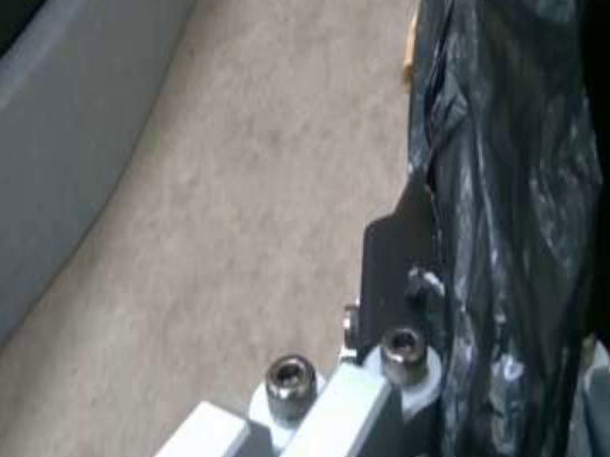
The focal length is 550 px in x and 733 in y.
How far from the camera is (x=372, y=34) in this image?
30.29 inches

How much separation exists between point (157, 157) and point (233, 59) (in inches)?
6.51

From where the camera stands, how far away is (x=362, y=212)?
60.6cm

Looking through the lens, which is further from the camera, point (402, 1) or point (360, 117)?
point (402, 1)

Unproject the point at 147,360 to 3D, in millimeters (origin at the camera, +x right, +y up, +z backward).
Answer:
(-158, -101, -590)

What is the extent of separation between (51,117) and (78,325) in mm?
180

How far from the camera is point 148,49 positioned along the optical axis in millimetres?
821

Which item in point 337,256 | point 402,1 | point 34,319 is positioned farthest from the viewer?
point 402,1

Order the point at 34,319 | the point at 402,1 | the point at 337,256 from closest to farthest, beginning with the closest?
the point at 337,256, the point at 34,319, the point at 402,1

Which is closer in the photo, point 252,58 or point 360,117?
point 360,117

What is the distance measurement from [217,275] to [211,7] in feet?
1.47

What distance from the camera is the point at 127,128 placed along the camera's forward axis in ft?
2.55

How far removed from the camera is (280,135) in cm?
71.6

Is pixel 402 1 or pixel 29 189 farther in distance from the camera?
pixel 402 1

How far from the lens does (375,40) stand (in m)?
0.76

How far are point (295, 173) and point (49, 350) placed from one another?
306 millimetres

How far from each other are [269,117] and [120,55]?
20.8cm

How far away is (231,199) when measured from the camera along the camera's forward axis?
678 mm

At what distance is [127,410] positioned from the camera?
0.56 metres

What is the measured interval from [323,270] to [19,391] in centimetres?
33.4

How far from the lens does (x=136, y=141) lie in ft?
2.62

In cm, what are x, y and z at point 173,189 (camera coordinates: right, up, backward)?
(-16.2, 3.7, -72.2)

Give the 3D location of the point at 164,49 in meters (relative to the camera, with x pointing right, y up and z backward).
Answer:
(-0.209, 0.204, -0.863)
